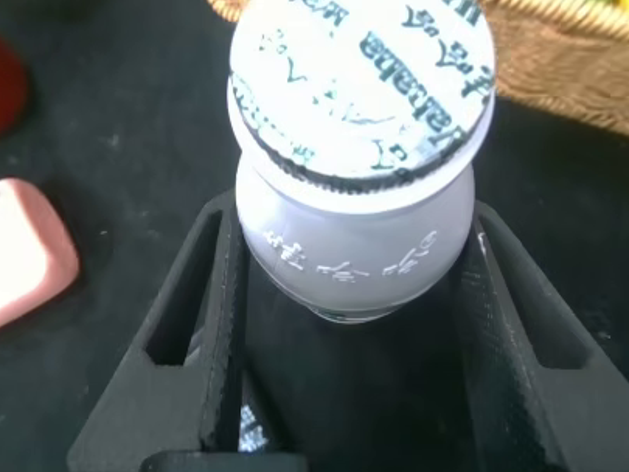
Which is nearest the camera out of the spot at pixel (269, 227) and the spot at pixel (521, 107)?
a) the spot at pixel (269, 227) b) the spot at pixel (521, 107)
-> a)
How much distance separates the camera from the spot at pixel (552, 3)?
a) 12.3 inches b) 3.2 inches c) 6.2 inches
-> c)
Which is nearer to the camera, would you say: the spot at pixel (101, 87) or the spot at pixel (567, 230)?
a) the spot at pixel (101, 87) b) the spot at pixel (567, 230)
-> b)
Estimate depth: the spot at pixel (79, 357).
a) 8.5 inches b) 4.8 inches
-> a)
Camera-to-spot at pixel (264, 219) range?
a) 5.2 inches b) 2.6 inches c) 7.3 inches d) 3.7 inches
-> d)
